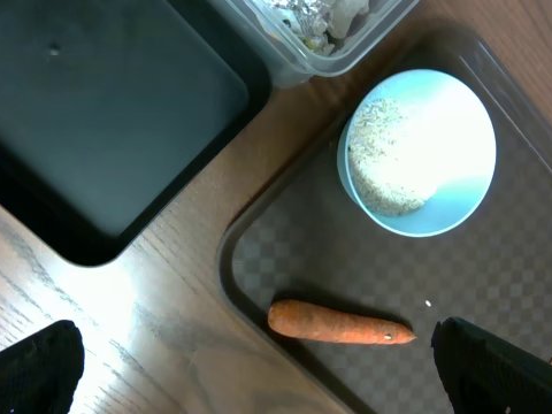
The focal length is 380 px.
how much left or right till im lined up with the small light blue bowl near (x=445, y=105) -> 5.8 inches right.
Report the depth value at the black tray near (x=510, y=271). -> 13.4 inches.
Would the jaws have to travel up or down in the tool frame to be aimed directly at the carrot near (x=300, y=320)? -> Down.
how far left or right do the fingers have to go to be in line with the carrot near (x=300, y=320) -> 1.3 inches right.
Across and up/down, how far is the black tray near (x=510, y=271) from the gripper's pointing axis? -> 9.2 inches right; 5.1 inches down.
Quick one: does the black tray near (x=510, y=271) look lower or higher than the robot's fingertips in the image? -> Higher.
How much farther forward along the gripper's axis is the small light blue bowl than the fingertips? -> 8.7 inches.
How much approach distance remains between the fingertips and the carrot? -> 5.7 inches.
